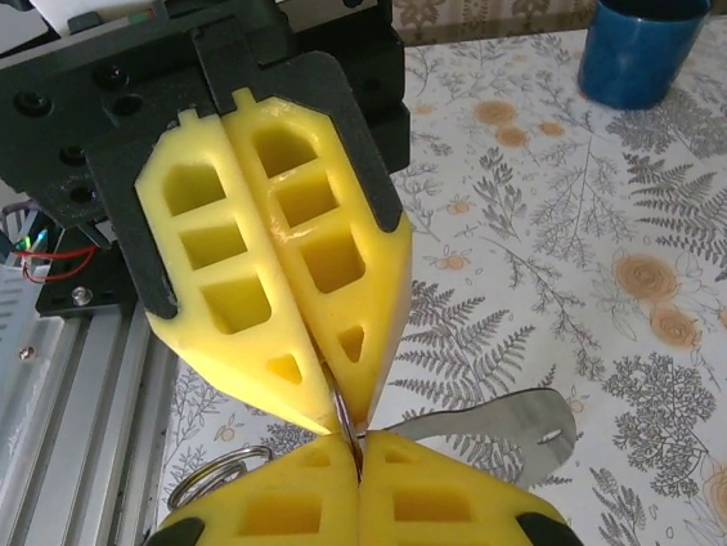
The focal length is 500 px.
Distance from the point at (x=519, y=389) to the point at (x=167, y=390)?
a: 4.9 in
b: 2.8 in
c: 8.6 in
c
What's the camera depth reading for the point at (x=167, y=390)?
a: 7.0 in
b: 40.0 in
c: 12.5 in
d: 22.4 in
c
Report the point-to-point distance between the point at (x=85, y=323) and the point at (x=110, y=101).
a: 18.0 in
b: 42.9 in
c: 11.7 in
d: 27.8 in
c
